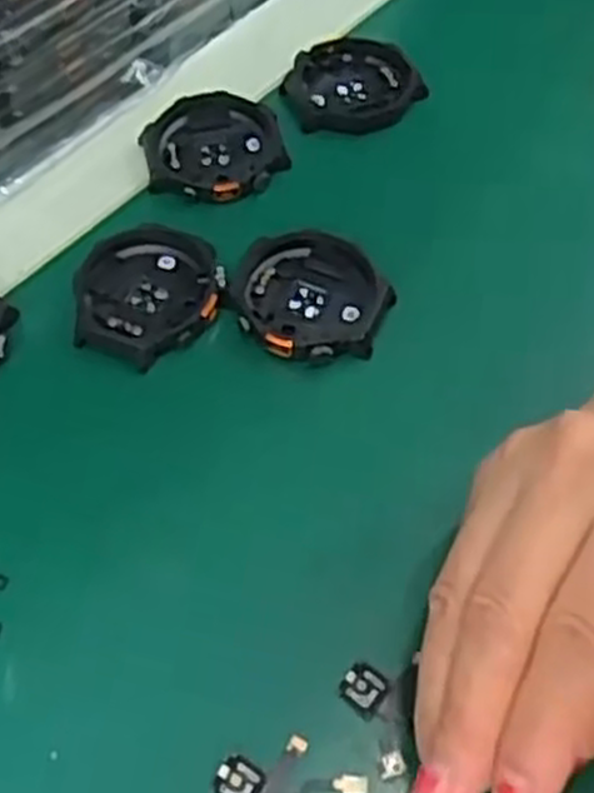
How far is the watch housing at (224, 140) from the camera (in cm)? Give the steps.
Edge pixels: (140, 146), (285, 146)
Real size ≈ 5.7 cm
Apparent size = 285 − 140 = 145 px
Focal length ≈ 980 px
Depth = focal length × real size / apparent size = 980 × 5.7 / 145 = 38.5 cm
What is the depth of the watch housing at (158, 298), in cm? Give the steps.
Edge pixels: (73, 292), (224, 292)
Real size ≈ 5.2 cm
Apparent size = 224 − 73 = 151 px
Depth = focal length × real size / apparent size = 980 × 5.2 / 151 = 33.7 cm
